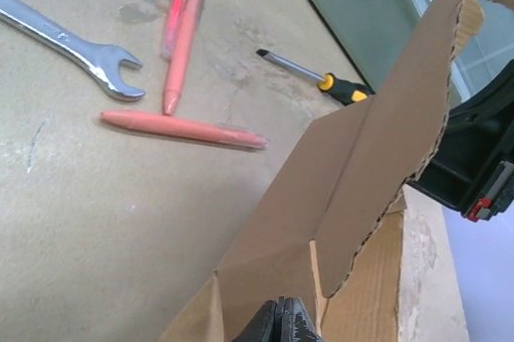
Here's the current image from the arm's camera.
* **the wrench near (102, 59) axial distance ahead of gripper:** 16.2 cm
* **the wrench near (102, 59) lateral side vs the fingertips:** left
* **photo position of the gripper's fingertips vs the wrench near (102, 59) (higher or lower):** lower
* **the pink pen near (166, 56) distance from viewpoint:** 29.3 cm
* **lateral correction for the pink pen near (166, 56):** left
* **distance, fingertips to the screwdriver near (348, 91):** 38.2 cm
